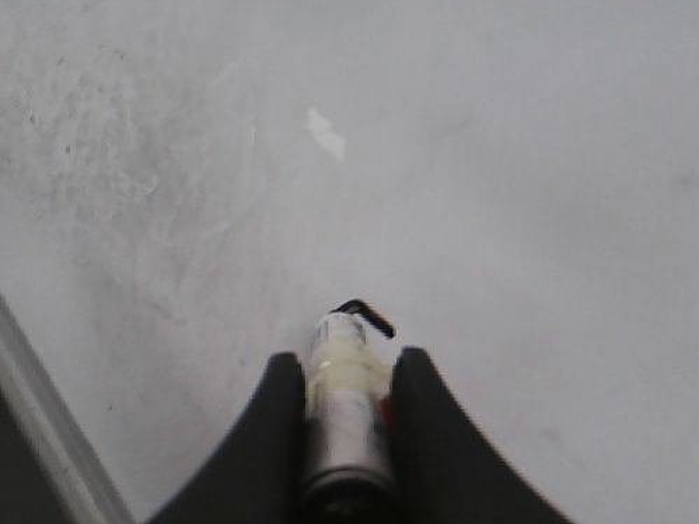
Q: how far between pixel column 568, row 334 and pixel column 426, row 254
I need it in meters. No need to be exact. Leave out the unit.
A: 0.05
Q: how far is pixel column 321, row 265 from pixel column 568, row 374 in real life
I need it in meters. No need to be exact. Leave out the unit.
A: 0.08
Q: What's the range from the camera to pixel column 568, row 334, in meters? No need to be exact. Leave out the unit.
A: 0.19
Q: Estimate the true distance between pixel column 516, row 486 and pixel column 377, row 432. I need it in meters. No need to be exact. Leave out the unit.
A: 0.02
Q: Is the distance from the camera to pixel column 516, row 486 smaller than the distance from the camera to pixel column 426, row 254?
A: yes
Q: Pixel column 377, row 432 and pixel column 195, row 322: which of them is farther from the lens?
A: pixel column 195, row 322
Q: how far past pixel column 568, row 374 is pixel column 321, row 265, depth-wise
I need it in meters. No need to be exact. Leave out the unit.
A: 0.03
